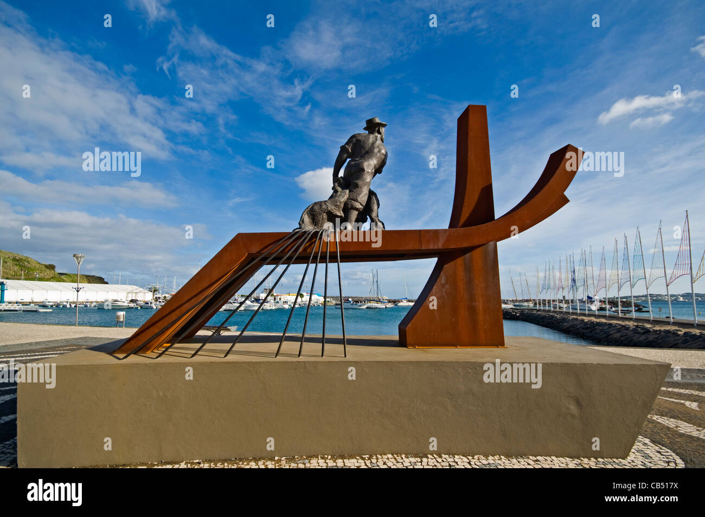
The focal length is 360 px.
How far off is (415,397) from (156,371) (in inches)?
146

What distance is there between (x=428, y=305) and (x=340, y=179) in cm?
319

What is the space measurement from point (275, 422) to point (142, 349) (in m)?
2.63

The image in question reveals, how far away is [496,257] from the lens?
656cm

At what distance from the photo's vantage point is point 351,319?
186 ft

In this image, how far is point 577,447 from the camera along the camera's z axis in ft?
17.0

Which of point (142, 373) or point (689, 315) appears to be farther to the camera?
point (689, 315)

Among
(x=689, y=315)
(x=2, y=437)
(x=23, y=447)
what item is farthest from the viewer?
(x=689, y=315)

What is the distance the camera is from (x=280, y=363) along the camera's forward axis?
5.15 meters

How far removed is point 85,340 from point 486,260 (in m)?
18.2

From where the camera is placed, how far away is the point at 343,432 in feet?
16.9

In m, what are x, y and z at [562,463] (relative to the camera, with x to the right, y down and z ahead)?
(2.95, 2.87, 5.01)

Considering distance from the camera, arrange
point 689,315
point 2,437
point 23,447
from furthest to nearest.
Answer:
point 689,315 > point 2,437 > point 23,447

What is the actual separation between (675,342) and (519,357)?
2377cm

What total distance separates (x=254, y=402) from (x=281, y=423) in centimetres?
49

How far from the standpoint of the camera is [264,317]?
6000 cm

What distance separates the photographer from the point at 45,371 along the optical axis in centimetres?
491

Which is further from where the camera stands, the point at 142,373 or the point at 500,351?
the point at 500,351

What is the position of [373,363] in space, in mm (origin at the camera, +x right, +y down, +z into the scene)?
(310, 1513, 5160)

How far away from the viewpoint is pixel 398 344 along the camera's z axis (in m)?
6.84

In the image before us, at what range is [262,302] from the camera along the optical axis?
600 cm

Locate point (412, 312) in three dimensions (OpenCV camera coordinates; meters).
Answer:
(1.16, 1.03, 6.88)

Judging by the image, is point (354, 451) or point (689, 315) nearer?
point (354, 451)
